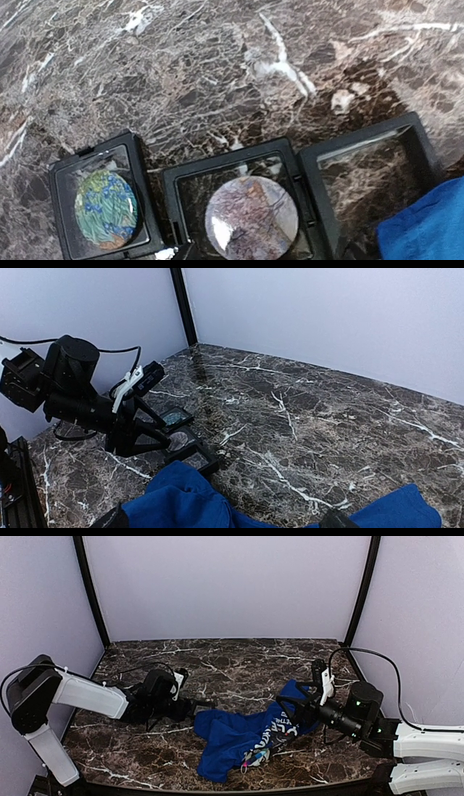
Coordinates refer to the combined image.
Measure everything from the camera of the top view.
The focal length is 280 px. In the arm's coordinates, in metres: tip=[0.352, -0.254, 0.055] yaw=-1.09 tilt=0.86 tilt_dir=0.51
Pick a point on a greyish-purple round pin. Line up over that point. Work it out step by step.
Greyish-purple round pin: at (248, 219)
Spot straight below the gripper: (266, 252)
Gap right in the picture ≈ -0.008 m
Gap up in the picture ≈ 0.017 m
Picture right, in the arm's axes = (cos(yaw), sin(yaw)) = (cos(-1.09), sin(-1.09)) = (0.462, -0.887)
Picture up, in the arm's axes = (-sin(yaw), cos(yaw)) = (0.887, 0.462)
Move = gap right × picture right + gap up × picture up = -0.008 × (0.462, -0.887) + 0.017 × (0.887, 0.462) = (0.011, 0.015) m
Target = tip + move = (0.352, -0.254) + (0.011, 0.015) = (0.363, -0.239) m
Length of the move = √(0.011² + 0.015²) = 0.019 m
Lined up to begin with (within 0.02 m)? 0.019 < 0.02, so yes
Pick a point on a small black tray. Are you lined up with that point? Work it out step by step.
Small black tray: at (183, 192)
Spot straight below the gripper: (266, 252)
Gap right in the picture ≈ -0.044 m
Gap up in the picture ≈ 0.031 m
Picture right, in the arm's axes = (cos(yaw), sin(yaw)) = (cos(-1.09), sin(-1.09)) = (0.462, -0.887)
Picture up, in the arm's axes = (-sin(yaw), cos(yaw)) = (0.887, 0.462)
Move = gap right × picture right + gap up × picture up = -0.044 × (0.462, -0.887) + 0.031 × (0.887, 0.462) = (0.007, 0.053) m
Target = tip + move = (0.352, -0.254) + (0.007, 0.053) = (0.359, -0.201) m
Length of the move = √(0.007² + 0.053²) = 0.053 m
Lined up (within 0.02 m)? 0.053 ≥ 0.02, so no
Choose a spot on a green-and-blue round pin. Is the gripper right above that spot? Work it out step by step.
Green-and-blue round pin: at (105, 207)
Spot straight below the gripper: (266, 252)
Gap right in the picture ≈ -0.085 m
Gap up in the picture ≈ 0.018 m
Picture right, in the arm's axes = (cos(yaw), sin(yaw)) = (cos(-1.09), sin(-1.09)) = (0.462, -0.887)
Picture up, in the arm's axes = (-sin(yaw), cos(yaw)) = (0.887, 0.462)
Move = gap right × picture right + gap up × picture up = -0.085 × (0.462, -0.887) + 0.018 × (0.887, 0.462) = (-0.023, 0.084) m
Target = tip + move = (0.352, -0.254) + (-0.023, 0.084) = (0.329, -0.170) m
Length of the move = √((-0.023)² + 0.084²) = 0.087 m
Lined up (within 0.02 m)? 0.087 ≥ 0.02, so no
